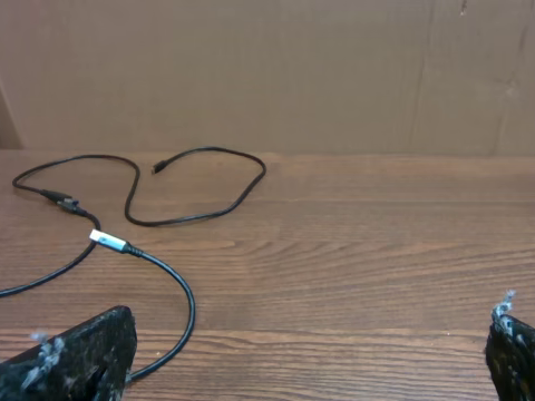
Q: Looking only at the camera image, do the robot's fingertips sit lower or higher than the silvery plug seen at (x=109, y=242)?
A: lower
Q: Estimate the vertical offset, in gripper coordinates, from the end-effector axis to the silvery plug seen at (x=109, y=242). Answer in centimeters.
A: 9 down
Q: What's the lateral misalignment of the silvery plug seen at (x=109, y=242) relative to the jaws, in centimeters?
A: 18 left
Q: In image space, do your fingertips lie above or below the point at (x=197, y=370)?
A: above
